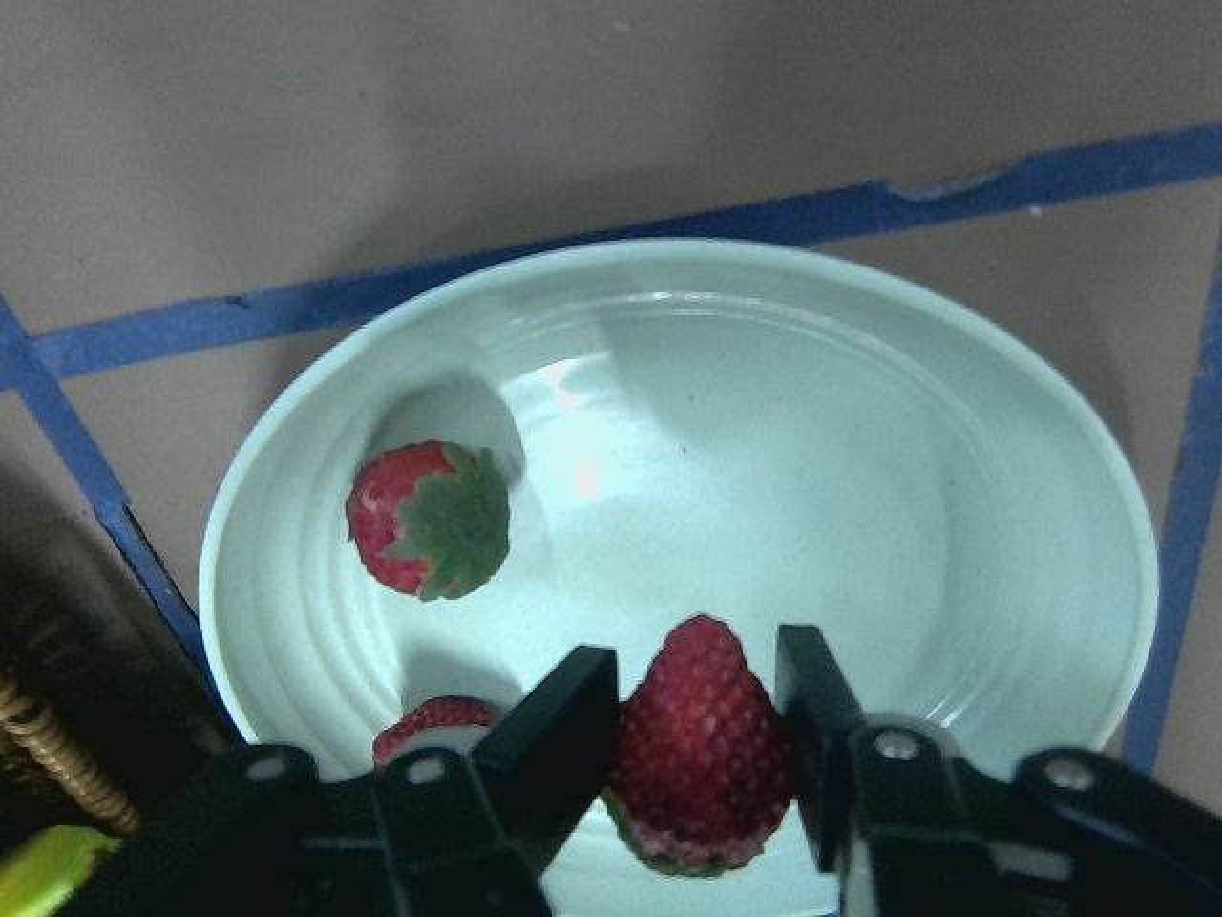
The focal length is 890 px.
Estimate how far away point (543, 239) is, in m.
0.162
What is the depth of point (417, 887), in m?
0.087
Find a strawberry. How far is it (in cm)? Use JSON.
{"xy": [426, 507], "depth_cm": 16.3}
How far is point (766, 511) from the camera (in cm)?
19.0
